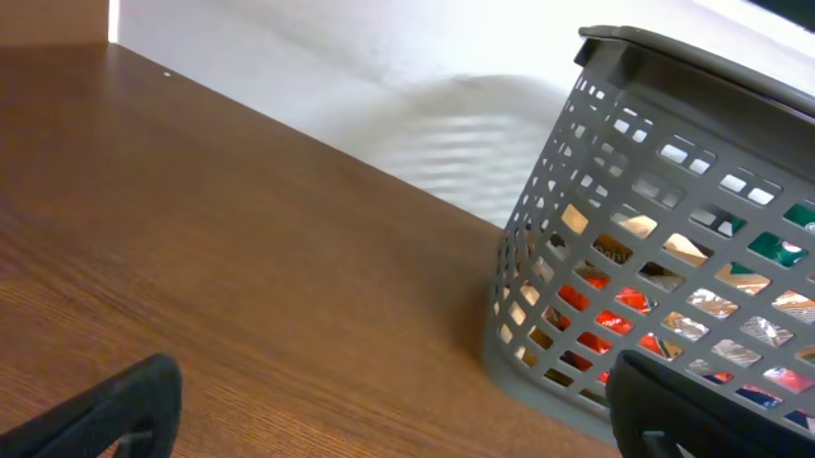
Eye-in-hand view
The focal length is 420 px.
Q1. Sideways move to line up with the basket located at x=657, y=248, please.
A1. Right 151 mm.

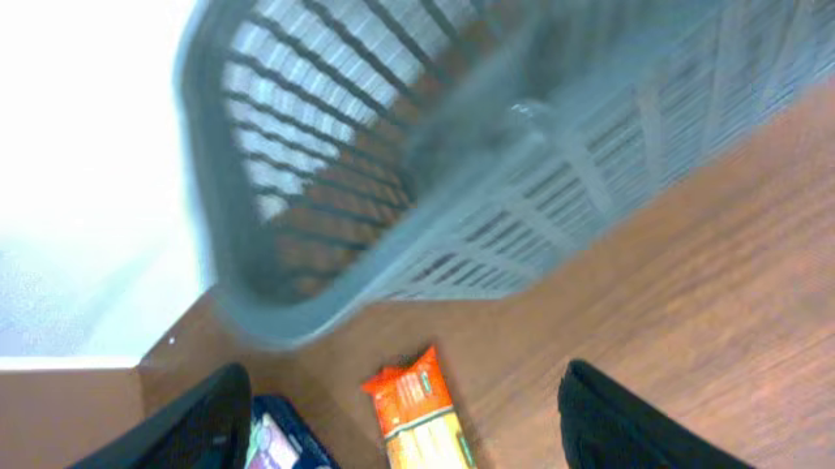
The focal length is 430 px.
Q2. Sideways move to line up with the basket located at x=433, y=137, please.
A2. Right 17 mm.

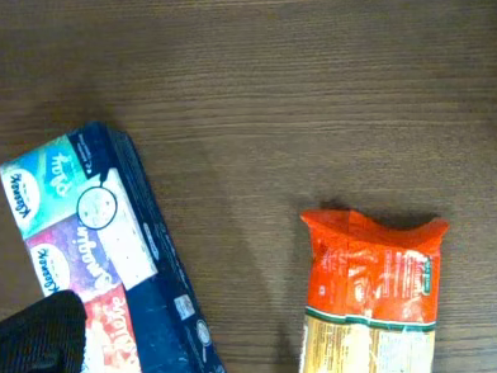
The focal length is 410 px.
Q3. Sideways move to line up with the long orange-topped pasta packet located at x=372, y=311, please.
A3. Right 39 mm.

